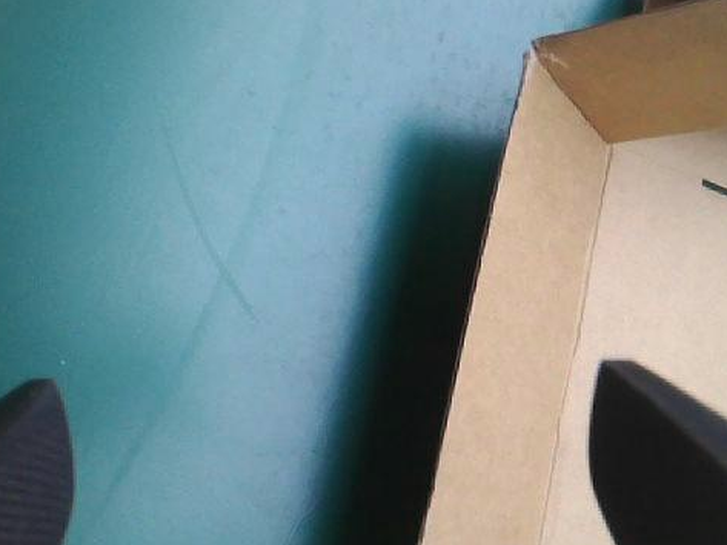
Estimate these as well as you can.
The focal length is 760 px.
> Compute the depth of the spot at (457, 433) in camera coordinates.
Around 0.270m
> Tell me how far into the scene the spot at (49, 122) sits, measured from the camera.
Around 0.267m
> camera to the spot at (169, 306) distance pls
Around 0.281m
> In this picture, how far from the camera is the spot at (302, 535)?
Around 0.298m
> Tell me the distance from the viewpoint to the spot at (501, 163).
Around 0.281m
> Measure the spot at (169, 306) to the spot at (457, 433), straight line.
Around 0.113m
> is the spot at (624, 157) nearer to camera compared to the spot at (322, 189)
No
